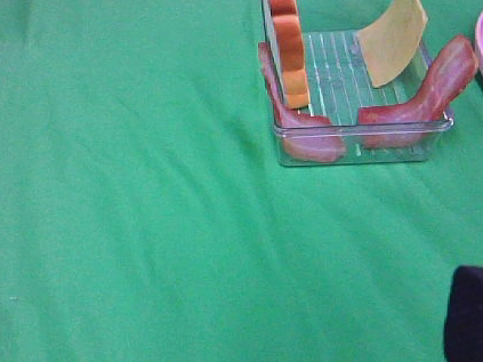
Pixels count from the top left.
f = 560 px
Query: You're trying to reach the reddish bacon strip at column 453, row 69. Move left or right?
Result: right
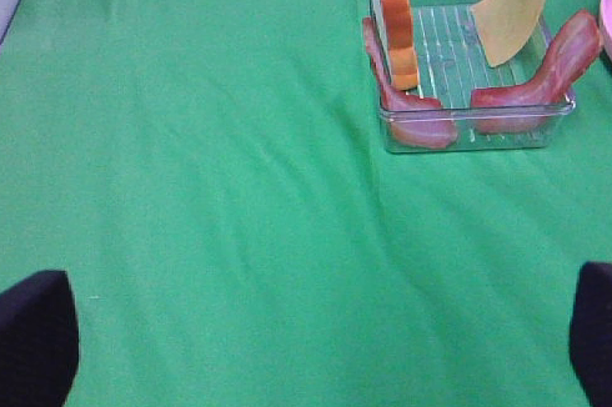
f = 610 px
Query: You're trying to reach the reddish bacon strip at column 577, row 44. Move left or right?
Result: right
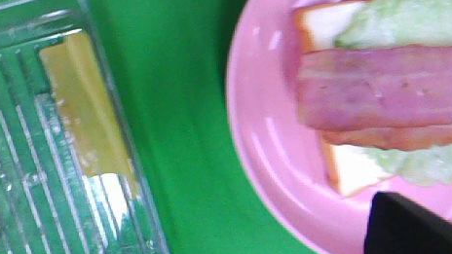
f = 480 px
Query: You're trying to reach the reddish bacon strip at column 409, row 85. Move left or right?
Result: right
